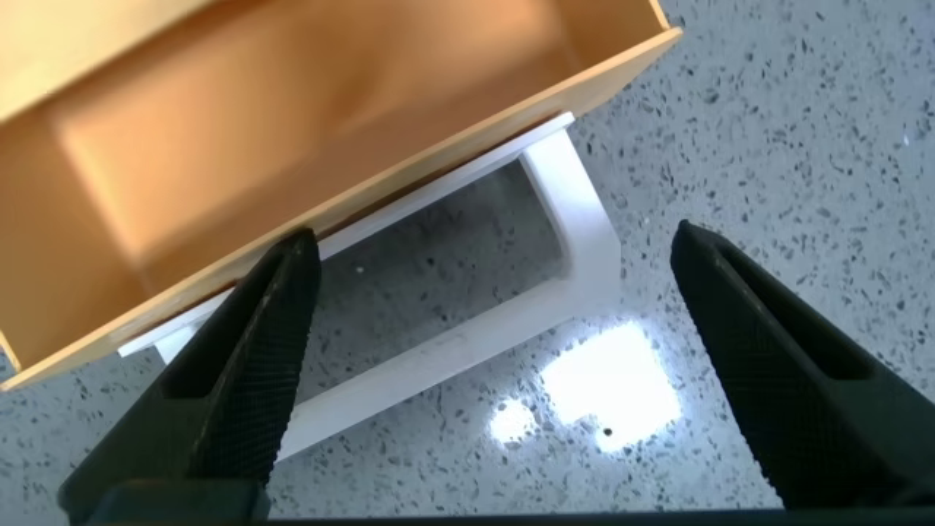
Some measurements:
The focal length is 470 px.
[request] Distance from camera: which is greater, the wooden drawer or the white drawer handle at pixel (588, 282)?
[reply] the wooden drawer
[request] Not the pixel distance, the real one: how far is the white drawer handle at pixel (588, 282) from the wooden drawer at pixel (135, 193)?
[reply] 16.0 centimetres
